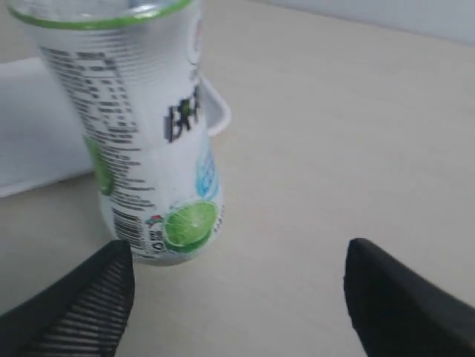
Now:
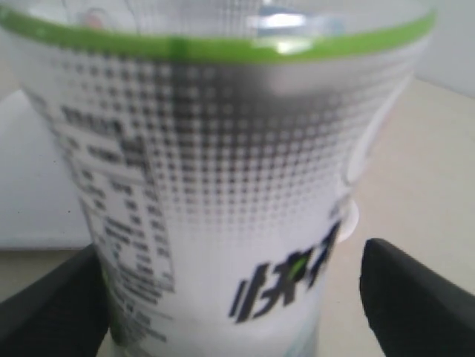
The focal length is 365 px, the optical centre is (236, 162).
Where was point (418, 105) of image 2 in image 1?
[264, 25]
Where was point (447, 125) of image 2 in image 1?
[285, 36]
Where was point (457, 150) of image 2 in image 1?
[294, 53]
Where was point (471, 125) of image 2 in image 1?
[302, 32]
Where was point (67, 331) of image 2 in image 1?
on the gripper
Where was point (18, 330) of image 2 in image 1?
on the gripper
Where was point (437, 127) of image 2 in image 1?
[279, 39]
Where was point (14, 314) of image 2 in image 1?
on the gripper
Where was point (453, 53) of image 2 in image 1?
out of view
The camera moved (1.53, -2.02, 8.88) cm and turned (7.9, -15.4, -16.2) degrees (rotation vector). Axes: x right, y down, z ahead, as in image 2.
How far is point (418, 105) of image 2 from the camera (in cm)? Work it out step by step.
Match in image 1: (264, 25)
Lens distortion: small
Corrected for the turn = (264, 25) rotated by (-7.9, 15.4, 16.2) degrees = (395, 100)
Parallax in x = 395 - 418 = -23 px
Pixels from centre = 395 - 236 = 159 px
Depth = (focal length * move right - pixels from centre * move ahead) / parallax = (365 * 1.53 - 159 * 8.88) / (-23) = (558.45 - 1411.92) / (-23) = -853.47 / (-23) = 37.1 cm
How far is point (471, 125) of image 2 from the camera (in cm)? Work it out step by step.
Match in image 1: (302, 32)
Lens distortion: small
Corrected for the turn = (302, 32) rotated by (-7.9, 15.4, 16.2) degrees = (436, 115)
Parallax in x = 436 - 471 = -35 px
Pixels from centre = 436 - 236 = 200 px
Depth = (focal length * move right - pixels from centre * move ahead) / parallax = (365 * 1.53 - 200 * 8.88) / (-35) = (558.45 - 1776) / (-35) = -1217.55 / (-35) = 34.8 cm
